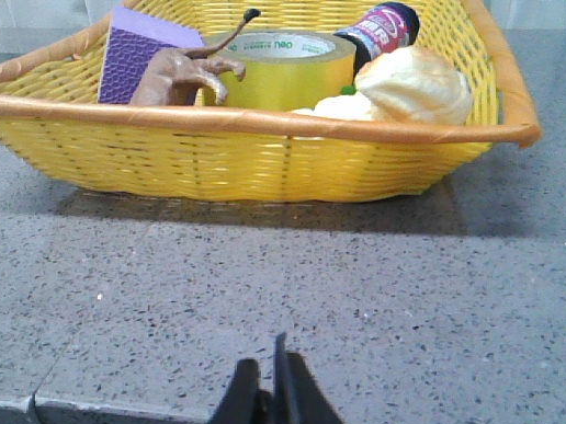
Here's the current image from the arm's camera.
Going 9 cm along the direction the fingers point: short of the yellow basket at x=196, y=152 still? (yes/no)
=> Yes.
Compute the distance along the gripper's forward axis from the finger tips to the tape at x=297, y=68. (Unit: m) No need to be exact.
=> 0.27 m.
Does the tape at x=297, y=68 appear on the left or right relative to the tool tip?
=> Right.
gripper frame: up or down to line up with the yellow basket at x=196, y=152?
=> Up.
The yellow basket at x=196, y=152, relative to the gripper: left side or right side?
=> Left.
